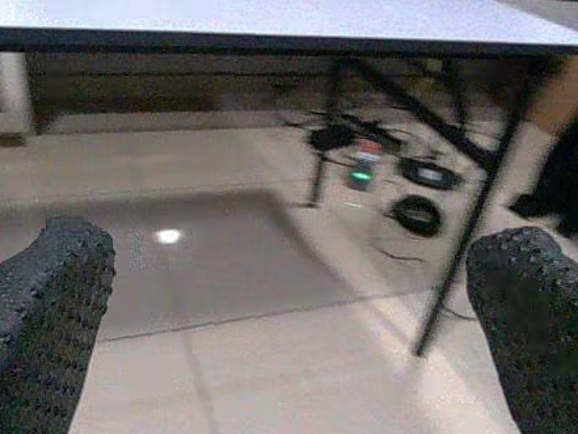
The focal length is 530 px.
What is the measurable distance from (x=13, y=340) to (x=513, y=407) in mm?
81

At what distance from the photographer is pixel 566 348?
79 millimetres

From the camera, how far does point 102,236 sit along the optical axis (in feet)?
0.317

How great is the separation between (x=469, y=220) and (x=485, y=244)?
3.012ft

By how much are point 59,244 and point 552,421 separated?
81 millimetres

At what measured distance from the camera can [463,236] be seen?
982mm

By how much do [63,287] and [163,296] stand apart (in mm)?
1108

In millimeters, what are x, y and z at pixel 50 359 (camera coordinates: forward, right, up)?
(72, -33, -20)

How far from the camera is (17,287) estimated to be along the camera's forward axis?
0.229 feet

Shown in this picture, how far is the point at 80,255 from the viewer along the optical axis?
0.285ft

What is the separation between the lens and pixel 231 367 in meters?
1.034

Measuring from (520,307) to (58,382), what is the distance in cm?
7.2

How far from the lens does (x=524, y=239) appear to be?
92 mm

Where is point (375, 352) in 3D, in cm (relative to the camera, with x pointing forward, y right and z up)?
(112.7, 17.6, -27.8)

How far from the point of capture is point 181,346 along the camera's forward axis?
3.452 feet

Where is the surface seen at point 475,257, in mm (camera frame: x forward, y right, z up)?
(101, 34, -7)

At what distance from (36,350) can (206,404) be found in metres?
0.957

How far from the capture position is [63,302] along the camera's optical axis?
7.8 centimetres
